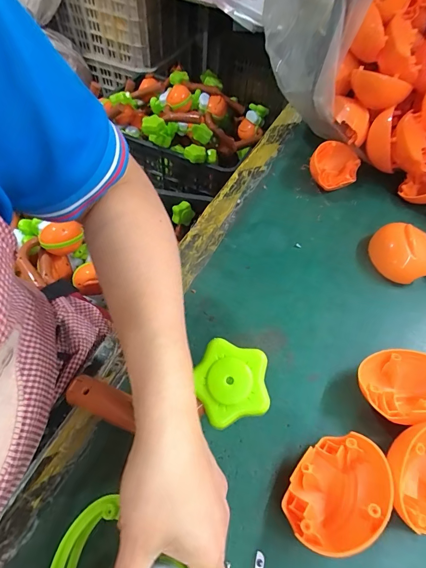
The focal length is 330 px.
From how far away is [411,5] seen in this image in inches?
20.94

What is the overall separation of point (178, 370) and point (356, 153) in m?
0.488

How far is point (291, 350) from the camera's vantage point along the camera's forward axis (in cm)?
36.8

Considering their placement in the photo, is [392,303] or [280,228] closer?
[392,303]

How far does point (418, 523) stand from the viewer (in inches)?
10.02

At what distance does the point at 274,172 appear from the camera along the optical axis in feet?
1.826

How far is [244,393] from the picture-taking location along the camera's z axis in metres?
0.260

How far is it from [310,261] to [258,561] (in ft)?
1.075

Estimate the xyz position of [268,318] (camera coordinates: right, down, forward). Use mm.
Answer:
(65, 41, 389)

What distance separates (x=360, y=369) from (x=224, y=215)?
0.272 meters

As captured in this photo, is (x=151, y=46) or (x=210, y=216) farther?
(x=151, y=46)

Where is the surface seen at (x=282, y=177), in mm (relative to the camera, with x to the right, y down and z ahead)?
(115, -178, 554)

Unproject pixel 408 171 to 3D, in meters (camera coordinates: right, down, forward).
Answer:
(0.303, -0.174, 0.516)

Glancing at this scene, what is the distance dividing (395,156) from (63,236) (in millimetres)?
679

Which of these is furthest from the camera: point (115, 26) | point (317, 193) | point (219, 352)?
point (115, 26)

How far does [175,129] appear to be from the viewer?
3.693 ft

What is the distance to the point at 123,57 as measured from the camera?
4.392 feet

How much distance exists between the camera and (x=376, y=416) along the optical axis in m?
0.323

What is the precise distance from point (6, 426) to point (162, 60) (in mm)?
1751

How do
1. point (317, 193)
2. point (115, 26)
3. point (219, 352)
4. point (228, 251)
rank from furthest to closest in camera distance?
point (115, 26), point (317, 193), point (228, 251), point (219, 352)

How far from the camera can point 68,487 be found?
282 mm

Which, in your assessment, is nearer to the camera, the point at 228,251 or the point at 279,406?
the point at 279,406

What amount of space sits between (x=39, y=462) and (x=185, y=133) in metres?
1.089
